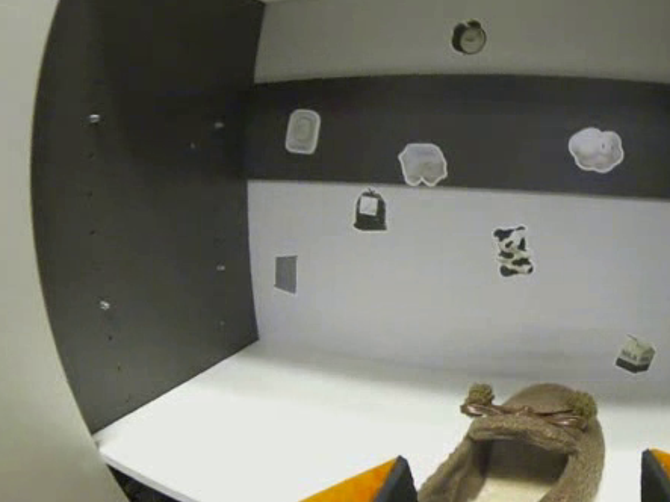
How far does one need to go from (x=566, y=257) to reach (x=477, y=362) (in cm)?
16.3

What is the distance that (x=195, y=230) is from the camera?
0.479 metres

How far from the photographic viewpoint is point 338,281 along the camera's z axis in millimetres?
539

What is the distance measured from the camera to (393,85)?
46.0 centimetres

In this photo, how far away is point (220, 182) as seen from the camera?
1.661ft

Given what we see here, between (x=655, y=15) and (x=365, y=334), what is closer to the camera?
(x=655, y=15)

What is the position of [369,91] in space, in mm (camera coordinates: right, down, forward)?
(27, -184, 473)

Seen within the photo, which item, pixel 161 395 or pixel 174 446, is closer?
pixel 174 446

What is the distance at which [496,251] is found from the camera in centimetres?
45.2

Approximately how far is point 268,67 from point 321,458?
1.474 ft

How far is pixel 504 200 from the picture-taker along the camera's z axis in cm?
43.7

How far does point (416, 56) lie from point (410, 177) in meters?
0.140

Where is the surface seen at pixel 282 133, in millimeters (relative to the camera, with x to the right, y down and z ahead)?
(-66, -144, 527)

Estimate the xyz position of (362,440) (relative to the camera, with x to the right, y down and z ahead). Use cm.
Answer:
(1.2, 17.7, 37.5)

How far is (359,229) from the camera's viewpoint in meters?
0.512

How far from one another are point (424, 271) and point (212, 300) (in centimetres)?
23.4

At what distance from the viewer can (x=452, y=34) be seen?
42.2cm

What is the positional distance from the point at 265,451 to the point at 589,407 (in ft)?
0.832

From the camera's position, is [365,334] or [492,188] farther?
[365,334]

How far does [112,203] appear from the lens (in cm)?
36.8

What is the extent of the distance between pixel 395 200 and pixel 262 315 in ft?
0.792
